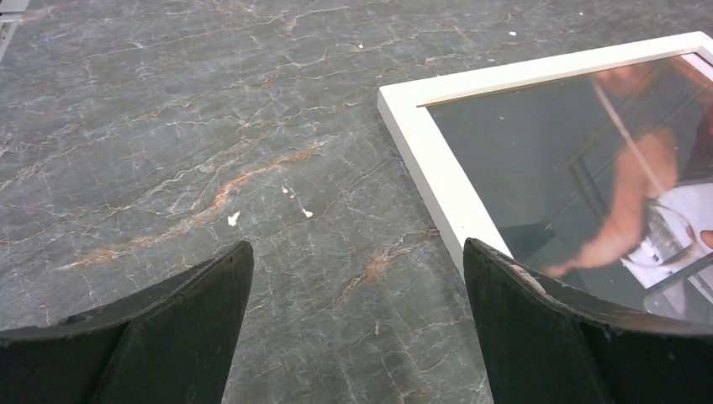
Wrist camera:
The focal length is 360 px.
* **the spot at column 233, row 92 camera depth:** 29.7 cm
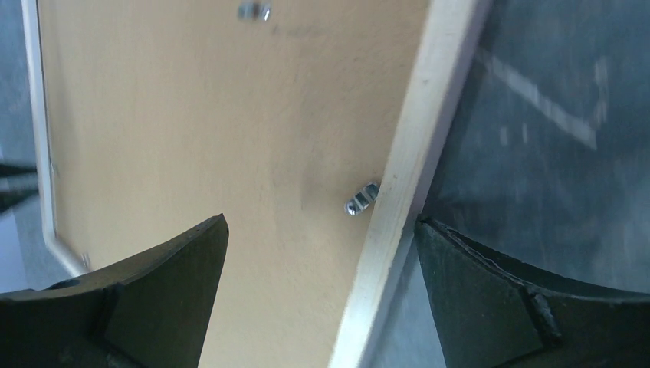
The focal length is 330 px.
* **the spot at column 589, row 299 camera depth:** 5.2 cm
